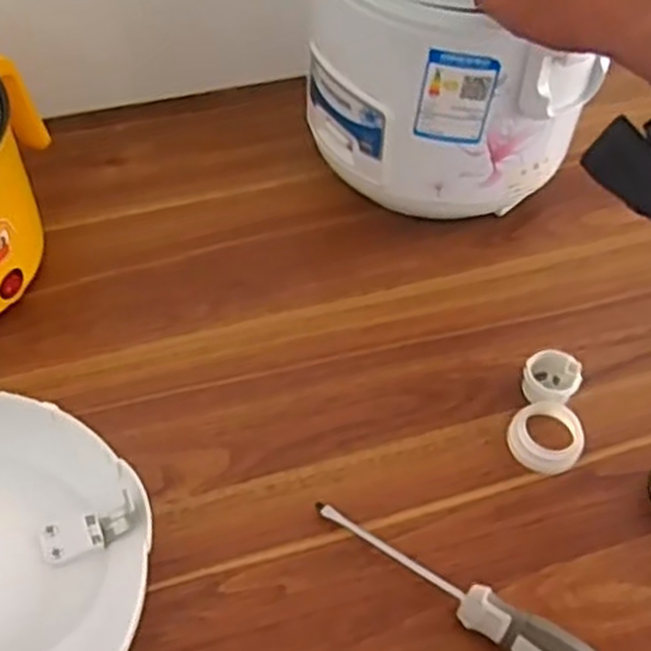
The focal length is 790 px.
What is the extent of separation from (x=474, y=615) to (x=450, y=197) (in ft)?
0.96

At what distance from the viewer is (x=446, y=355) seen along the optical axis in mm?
537

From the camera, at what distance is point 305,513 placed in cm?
46.3

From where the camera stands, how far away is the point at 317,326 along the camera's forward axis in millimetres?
551

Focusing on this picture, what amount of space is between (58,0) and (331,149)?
312mm

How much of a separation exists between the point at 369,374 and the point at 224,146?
0.816 ft

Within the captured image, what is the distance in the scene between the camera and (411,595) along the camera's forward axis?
0.44m

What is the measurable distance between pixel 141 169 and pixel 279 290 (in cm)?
17.6

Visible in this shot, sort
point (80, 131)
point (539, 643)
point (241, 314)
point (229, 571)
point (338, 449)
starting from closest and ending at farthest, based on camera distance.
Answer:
1. point (539, 643)
2. point (229, 571)
3. point (338, 449)
4. point (241, 314)
5. point (80, 131)

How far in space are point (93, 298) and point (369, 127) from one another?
0.23 m

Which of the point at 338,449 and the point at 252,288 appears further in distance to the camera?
the point at 252,288

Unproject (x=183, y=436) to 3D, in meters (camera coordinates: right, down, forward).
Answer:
(-0.089, 0.070, 0.495)

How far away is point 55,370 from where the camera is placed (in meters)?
0.53

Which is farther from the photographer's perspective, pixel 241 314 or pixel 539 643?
pixel 241 314

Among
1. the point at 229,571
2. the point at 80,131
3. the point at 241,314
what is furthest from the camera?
the point at 80,131

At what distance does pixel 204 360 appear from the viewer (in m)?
0.53

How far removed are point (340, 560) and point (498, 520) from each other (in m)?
0.10

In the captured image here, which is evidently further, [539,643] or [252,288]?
[252,288]

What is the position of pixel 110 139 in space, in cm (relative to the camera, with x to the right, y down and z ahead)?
(-17.9, -15.4, 66.7)

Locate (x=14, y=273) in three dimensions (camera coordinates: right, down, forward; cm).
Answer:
(-20.8, -3.4, 53.4)

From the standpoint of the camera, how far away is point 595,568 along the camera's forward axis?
44.7cm

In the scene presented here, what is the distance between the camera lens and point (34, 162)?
2.116ft

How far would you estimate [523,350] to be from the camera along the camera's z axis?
54.0 centimetres
